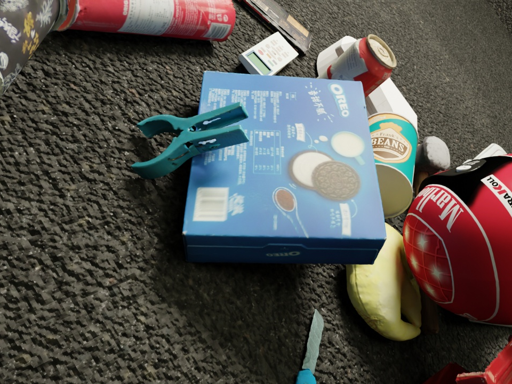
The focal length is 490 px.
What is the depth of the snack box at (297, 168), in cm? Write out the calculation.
Edge pixels: (184, 206), (382, 205)
Physical size across the view ≈ 22.1 cm
Size in the image = √((382 − 184)² + (206 − 205)²) = 198 px
Depth = focal length × physical size / size in the image = 490 × 22.1 / 198 = 54.7 cm
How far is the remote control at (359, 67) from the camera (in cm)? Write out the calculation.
Edge pixels: (331, 79), (378, 36)
Physical size across the view ≈ 10.6 cm
Size in the image = √((378 − 331)² + (79 − 36)²) = 64 px
Depth = focal length × physical size / size in the image = 490 × 10.6 / 64 = 81.2 cm
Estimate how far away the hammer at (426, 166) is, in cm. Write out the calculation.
Edge pixels: (435, 137), (423, 329)
Physical size across the view ≈ 30.2 cm
Size in the image = √((435 − 423)² + (329 − 137)²) = 192 px
Depth = focal length × physical size / size in the image = 490 × 30.2 / 192 = 77.1 cm
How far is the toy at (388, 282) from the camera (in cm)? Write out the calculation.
Edge pixels: (385, 225), (420, 332)
Physical size across the view ≈ 14.8 cm
Size in the image = √((420 − 385)² + (332 − 225)²) = 113 px
Depth = focal length × physical size / size in the image = 490 × 14.8 / 113 = 64.2 cm
